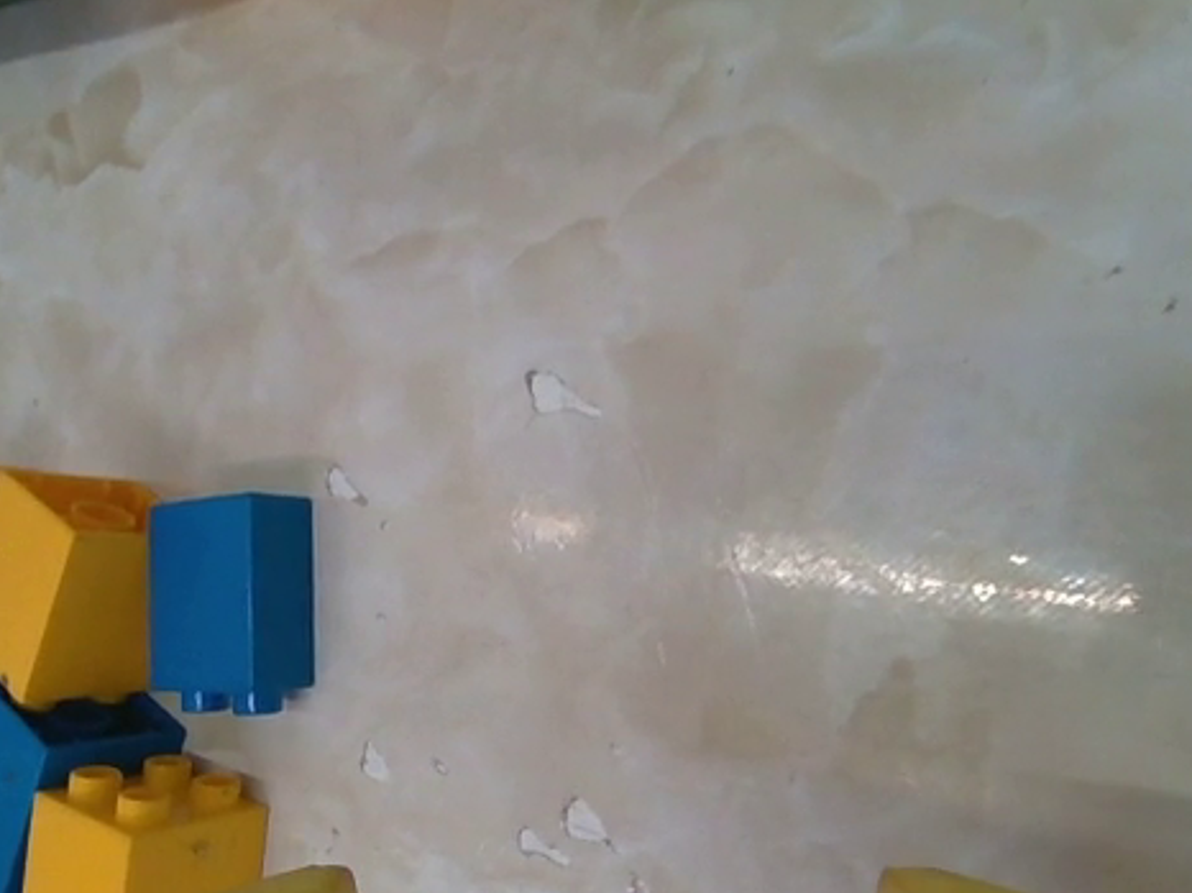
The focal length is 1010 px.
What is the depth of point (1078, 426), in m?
0.131
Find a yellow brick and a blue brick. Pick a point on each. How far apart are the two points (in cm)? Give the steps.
Yellow brick: pixel (139, 848), depth ≈ 18.2 cm
Blue brick: pixel (234, 600), depth ≈ 19.2 cm
Difference across the image ≈ 4.7 cm
Depth difference = 19.2 - 18.2 = 1.0 cm
Straight-line distance = sqrt(difference across the image^2 + depth difference^2) = sqrt(4.7^2 + 1.0^2) = 4.8 cm
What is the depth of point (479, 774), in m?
0.179
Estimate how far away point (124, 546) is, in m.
0.203
